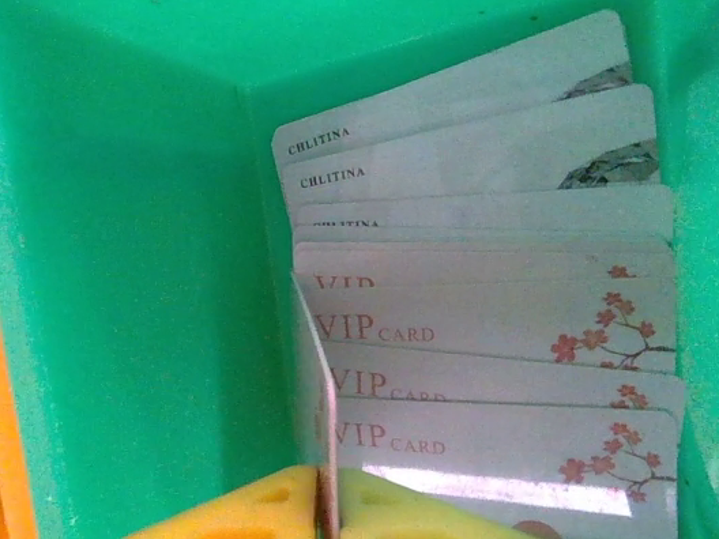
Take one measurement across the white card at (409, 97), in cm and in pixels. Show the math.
True size: about 8.2 cm
Opposite edges: (277, 131), (625, 44)
Size in pixels = sqrt((625 - 277)^2 + (131 - 44)^2) = 359 px
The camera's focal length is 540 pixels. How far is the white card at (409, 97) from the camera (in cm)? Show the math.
Depth = focal length * true size / size in pixels = 540 * 8.2 / 359 = 12.3 cm
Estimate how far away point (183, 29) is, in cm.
10.8
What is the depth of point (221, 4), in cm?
10.2
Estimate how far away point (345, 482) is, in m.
0.08
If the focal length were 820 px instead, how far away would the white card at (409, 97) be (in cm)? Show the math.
Depth = focal length * true size / size in pixels = 820 * 8.2 / 359 = 18.7 cm
